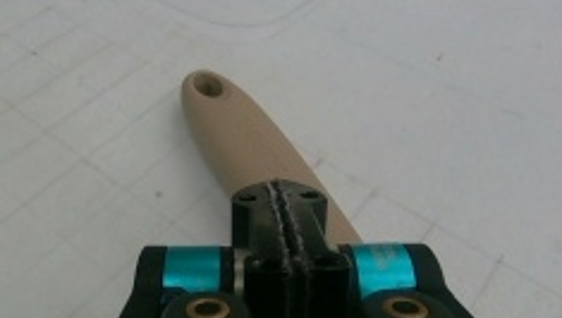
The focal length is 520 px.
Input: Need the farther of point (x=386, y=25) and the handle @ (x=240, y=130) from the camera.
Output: point (x=386, y=25)
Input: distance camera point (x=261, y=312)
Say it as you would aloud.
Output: seven centimetres
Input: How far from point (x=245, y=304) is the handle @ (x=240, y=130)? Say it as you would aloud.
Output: nine centimetres
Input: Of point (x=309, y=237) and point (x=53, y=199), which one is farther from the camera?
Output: point (x=53, y=199)
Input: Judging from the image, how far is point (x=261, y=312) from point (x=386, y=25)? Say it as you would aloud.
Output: seventeen centimetres
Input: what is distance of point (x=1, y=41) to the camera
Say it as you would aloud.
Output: twenty centimetres
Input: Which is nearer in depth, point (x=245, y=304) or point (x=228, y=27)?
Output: point (x=245, y=304)
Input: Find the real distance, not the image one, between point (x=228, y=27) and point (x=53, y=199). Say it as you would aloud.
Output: ten centimetres
